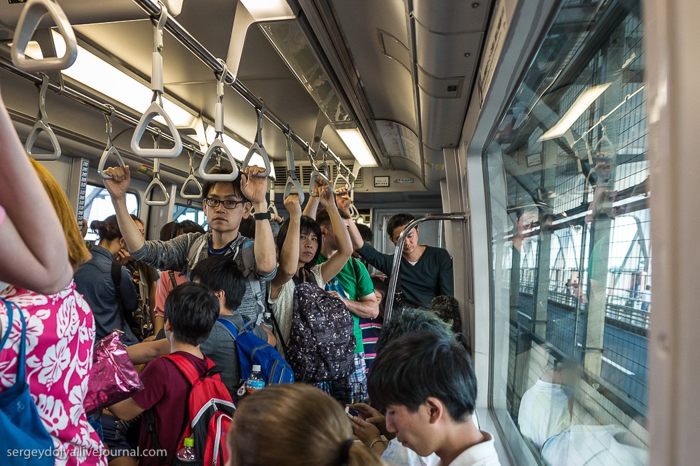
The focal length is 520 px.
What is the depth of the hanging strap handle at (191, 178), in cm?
319.1
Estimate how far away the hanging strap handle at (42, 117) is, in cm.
219.9
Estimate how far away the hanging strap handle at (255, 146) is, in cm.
243.0
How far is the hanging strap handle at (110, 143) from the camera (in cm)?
255.9
